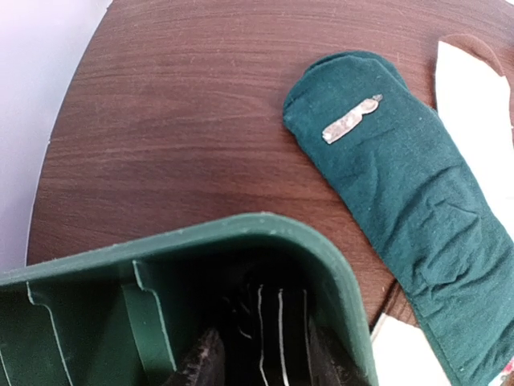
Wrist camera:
1. Sorting by position in the frame with the highest in the image listed first, which of the teal sock located at x=398, y=172 or the cream sock located at x=471, y=92 comes first?
the cream sock
2. Would the teal sock located at x=398, y=172 survive a crop that discards the left half of the image?
yes
3. If the hand sits mid-frame, which side of it, left or right, has more room to spare because of the teal sock located at x=398, y=172?
left
4. A scanner reads this picture one horizontal line at a time, beginning with the bottom line. Which of the teal sock located at x=398, y=172 or the cream sock located at x=471, y=92 does it reach first?
the teal sock
